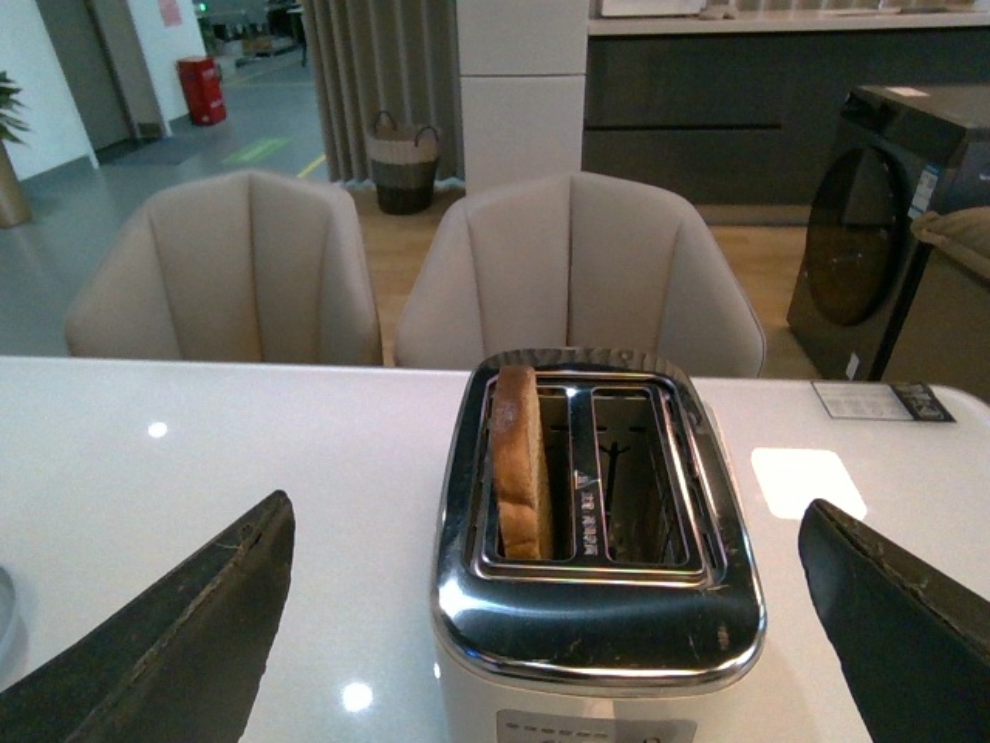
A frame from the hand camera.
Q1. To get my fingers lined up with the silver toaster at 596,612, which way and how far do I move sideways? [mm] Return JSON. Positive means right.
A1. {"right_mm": 35}

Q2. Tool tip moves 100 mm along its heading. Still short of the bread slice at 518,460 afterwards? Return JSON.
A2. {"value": true}

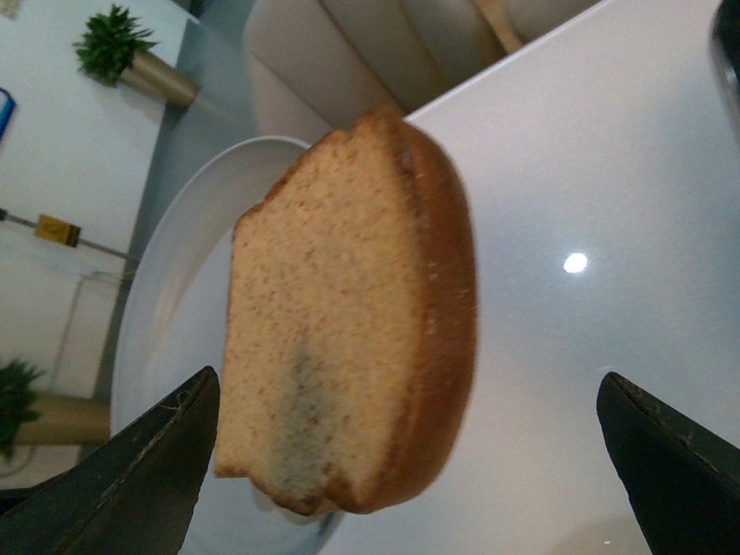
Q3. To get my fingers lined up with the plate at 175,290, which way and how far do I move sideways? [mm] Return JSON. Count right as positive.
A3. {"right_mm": -129}

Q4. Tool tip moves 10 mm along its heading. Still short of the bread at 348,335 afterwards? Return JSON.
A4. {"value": true}

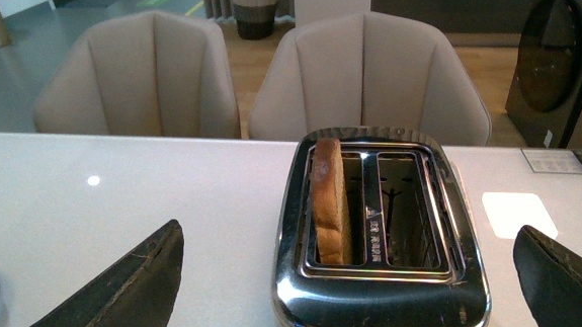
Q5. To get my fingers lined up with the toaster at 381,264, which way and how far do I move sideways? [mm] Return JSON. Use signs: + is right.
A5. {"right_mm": 39}

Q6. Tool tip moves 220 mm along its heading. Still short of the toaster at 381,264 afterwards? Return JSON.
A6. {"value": false}

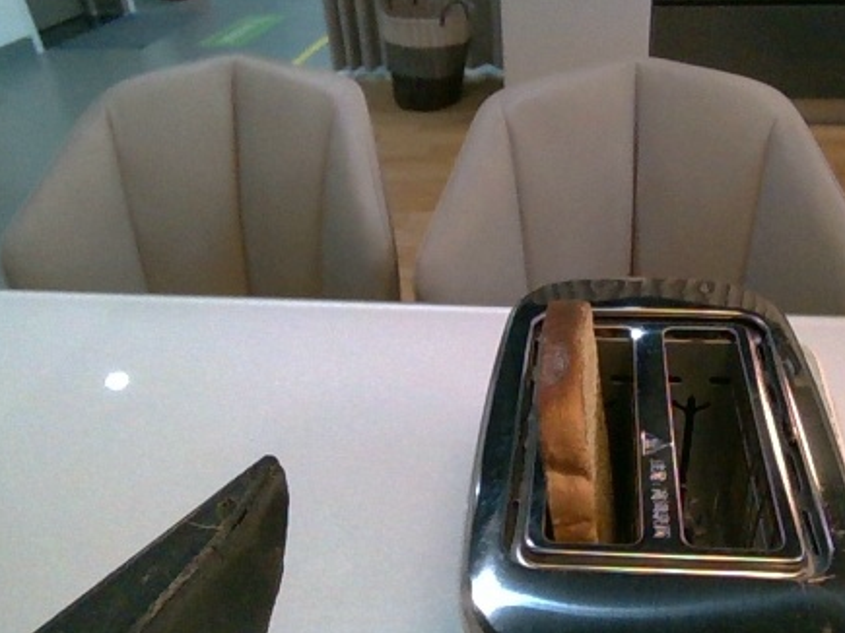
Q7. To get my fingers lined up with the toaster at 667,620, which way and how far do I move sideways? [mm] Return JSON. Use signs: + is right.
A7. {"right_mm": 35}

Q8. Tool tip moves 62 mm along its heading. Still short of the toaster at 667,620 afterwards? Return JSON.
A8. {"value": true}

